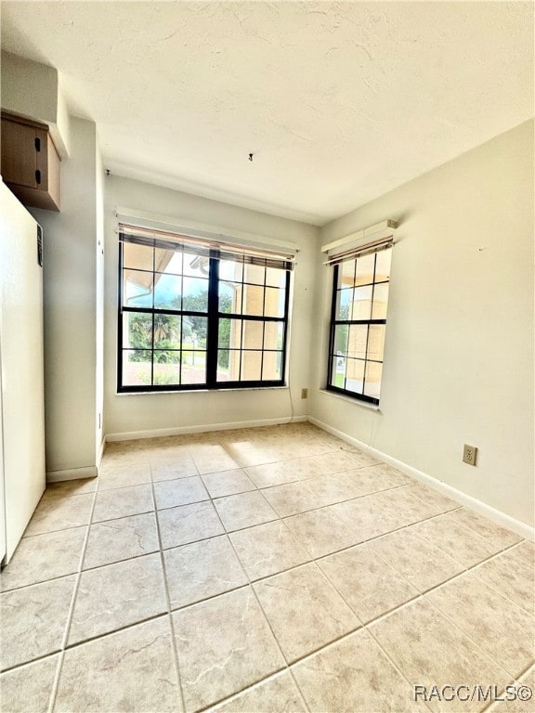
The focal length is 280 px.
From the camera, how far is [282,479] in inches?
85.6

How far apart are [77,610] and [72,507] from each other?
0.77 metres

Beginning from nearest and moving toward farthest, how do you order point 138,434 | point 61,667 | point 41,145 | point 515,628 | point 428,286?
point 61,667 → point 515,628 → point 41,145 → point 428,286 → point 138,434

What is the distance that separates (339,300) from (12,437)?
3.01 meters

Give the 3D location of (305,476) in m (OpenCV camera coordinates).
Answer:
(0.30, 0.95, 2.23)

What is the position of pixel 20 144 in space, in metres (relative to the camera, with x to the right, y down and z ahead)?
(-1.35, -1.17, 1.55)

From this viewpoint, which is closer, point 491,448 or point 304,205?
point 491,448

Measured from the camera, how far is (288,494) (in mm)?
1975

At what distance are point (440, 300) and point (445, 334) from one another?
10.4 inches

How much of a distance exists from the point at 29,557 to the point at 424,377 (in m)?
2.65

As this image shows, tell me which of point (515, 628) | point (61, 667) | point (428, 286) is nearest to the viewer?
point (61, 667)

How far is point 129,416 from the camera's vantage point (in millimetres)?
2738

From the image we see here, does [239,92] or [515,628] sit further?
[239,92]

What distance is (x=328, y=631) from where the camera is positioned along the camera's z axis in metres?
1.06

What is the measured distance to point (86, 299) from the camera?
6.41 ft

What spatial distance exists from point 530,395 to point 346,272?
204 centimetres

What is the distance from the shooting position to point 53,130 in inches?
63.1

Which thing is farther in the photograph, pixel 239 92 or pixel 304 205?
pixel 304 205

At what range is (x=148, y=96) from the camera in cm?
163

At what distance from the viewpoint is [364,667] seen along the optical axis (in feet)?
3.12

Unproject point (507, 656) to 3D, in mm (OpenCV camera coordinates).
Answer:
(862, 1079, 1012)

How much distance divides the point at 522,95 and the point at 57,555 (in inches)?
130

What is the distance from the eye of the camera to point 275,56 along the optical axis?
136 centimetres
